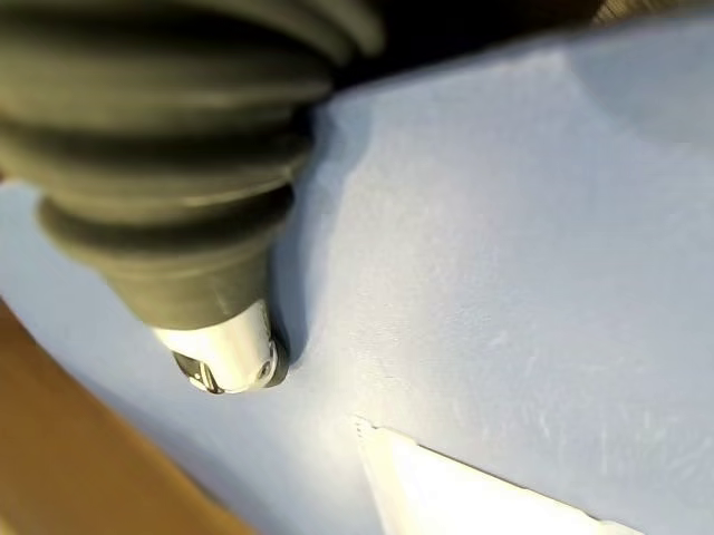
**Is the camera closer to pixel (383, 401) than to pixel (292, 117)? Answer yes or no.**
No

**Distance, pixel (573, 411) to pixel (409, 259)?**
4.4 cm

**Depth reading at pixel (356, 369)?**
9.7 cm

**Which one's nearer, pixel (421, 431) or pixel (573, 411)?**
Pixel (573, 411)

